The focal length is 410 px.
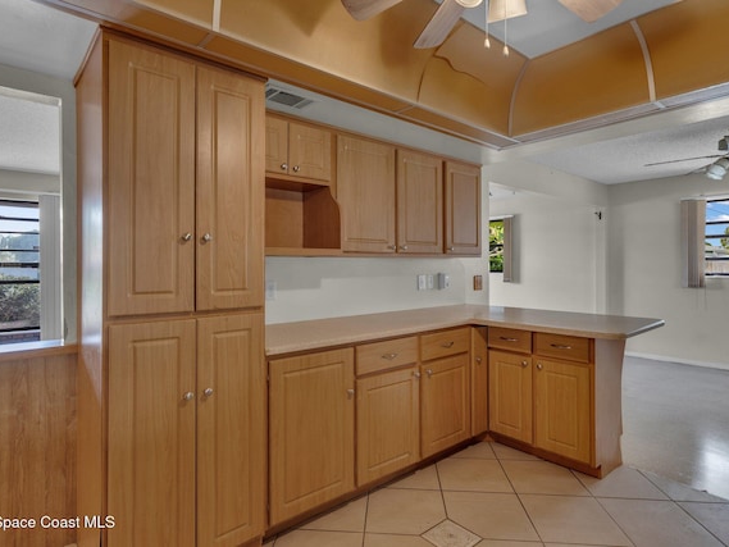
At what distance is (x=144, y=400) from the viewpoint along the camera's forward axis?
1559 millimetres

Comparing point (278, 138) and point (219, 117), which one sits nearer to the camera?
point (219, 117)

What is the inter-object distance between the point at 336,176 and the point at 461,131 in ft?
3.27

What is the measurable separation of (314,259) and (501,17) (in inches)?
65.1

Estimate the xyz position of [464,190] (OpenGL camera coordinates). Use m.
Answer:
(0.81, 0.68, -3.39)

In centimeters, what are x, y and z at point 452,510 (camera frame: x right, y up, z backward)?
(47, -127, -223)

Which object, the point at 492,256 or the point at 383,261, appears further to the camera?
the point at 492,256

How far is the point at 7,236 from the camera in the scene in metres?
4.83

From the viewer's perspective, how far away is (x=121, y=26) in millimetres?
1496

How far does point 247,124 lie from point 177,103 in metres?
0.31

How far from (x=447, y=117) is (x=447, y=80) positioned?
21 cm

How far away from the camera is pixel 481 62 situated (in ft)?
8.55

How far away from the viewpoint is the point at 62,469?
1912mm

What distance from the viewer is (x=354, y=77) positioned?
2118 millimetres

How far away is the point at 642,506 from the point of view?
228 cm

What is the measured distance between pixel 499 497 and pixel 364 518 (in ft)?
2.59

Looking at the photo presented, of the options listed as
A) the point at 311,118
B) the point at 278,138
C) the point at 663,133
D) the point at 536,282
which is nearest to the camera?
the point at 278,138

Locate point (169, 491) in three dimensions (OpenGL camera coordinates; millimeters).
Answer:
(-770, -860, -1611)

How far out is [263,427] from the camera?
1868mm

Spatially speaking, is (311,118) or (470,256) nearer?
(311,118)

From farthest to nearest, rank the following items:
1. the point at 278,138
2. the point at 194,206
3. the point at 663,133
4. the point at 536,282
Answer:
the point at 536,282
the point at 663,133
the point at 278,138
the point at 194,206

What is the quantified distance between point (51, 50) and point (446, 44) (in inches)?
76.3

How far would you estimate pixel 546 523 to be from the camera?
2131 mm
